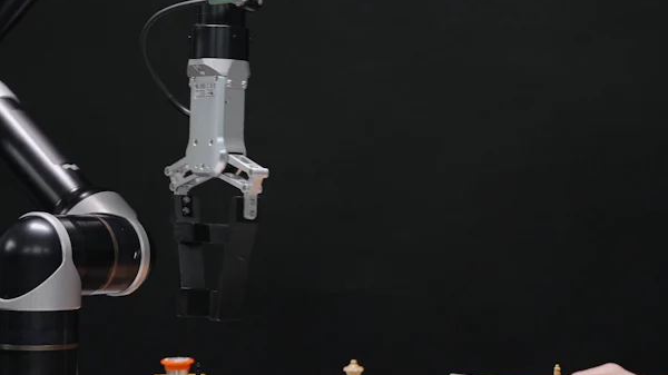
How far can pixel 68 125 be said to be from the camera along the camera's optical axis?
11.6 ft

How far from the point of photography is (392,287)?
11.6ft

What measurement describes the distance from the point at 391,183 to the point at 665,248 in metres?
0.83

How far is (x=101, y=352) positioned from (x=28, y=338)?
1.40 m

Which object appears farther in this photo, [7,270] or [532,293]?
[532,293]

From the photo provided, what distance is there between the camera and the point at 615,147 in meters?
3.56

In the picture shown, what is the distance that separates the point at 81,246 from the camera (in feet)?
7.28

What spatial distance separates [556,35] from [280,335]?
1.18 metres

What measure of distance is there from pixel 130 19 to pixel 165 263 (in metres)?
0.71

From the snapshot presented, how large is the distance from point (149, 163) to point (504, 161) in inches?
40.4

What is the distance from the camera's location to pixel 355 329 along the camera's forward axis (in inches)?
140

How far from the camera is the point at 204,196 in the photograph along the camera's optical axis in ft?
11.7

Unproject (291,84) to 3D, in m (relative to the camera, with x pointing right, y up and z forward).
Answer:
(-0.12, 0.30, 3.52)

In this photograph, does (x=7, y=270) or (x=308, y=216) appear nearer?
(x=7, y=270)

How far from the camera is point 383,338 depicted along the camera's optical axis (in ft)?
11.6

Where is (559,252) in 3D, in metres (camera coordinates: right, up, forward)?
(0.66, -0.19, 3.56)

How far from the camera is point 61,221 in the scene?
221cm

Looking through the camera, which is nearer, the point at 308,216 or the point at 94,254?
the point at 94,254

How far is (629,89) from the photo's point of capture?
356 centimetres

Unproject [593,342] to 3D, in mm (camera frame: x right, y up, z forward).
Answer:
(758, -451, 3563)

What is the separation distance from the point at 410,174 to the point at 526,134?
14.1 inches
